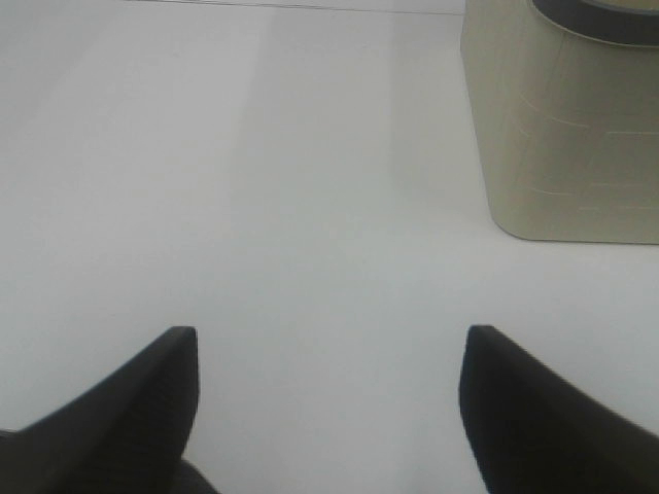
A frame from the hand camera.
Operator: How far into the scene is the point at (308, 333), counting from the camera (mm)?
Robot: About 385 mm
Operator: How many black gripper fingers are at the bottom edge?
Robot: Two
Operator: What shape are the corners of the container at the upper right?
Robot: Rounded
Operator: What's the z-distance of the beige box seen at (565, 135) from the camera (mm)?
Robot: About 336 mm
Operator: How far back from the lens is the point at (504, 322) (mm)?
Robot: About 387 mm
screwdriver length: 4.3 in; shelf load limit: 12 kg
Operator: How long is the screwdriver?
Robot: The screwdriver is 4.3 in long.
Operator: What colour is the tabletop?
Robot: The tabletop is white.
